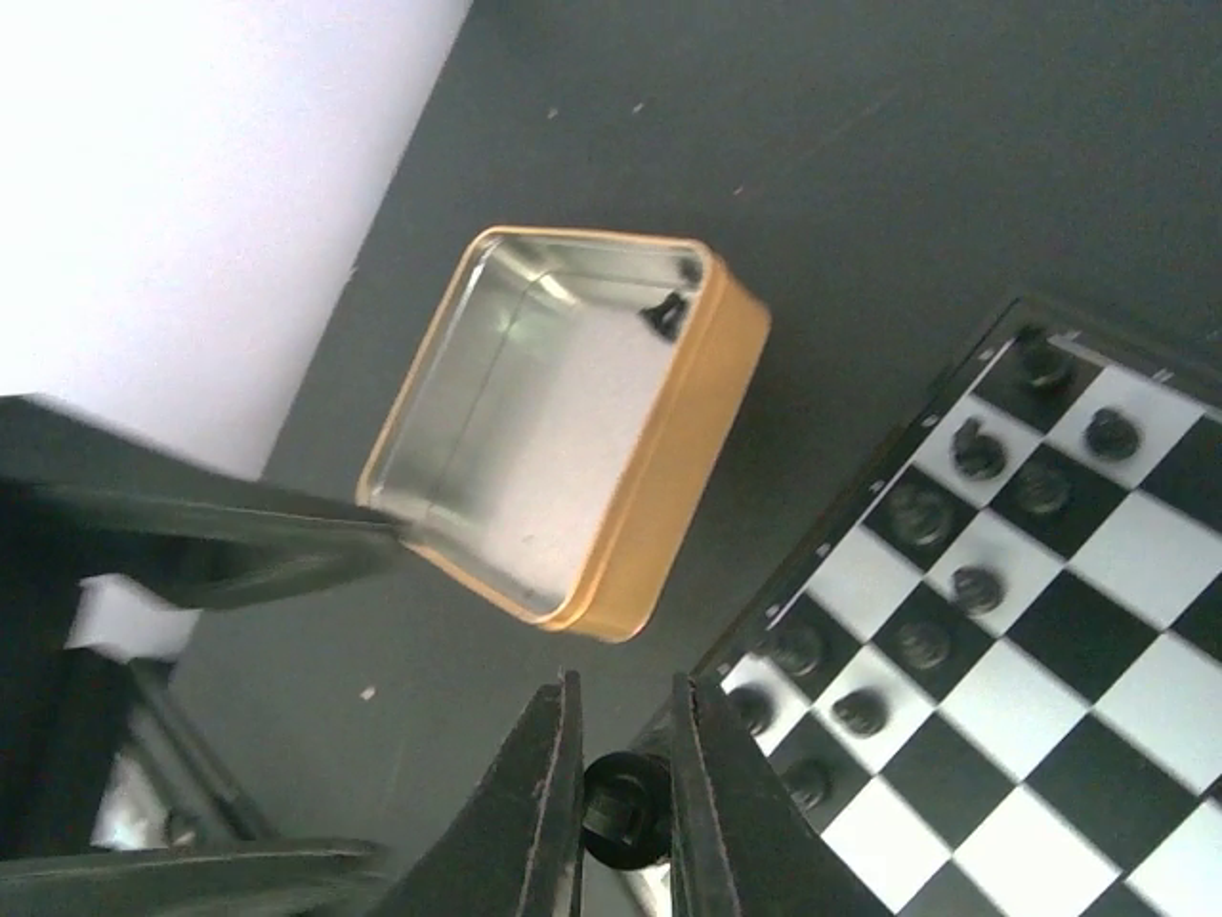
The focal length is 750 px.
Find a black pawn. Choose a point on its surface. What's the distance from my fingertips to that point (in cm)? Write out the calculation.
Where the fingertips would meet: pixel (625, 721), depth ≈ 9.6 cm
Black pawn: pixel (1114, 438), depth ≈ 23.7 cm
Forward = object depth - fingertip depth = 23.7 - 9.6 = 14.1 cm
Right of the fingertips ≈ 16.1 cm
Down from the fingertips ≈ -4.0 cm
Total distance = √(forward² + right² + down²) = √(14.1² + 16.1² + (-4.0)²) = 21.8 cm
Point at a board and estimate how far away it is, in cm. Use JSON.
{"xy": [1037, 774], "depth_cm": 22.7}
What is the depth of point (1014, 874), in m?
0.22
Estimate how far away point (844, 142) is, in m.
0.37
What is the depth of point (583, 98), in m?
0.52
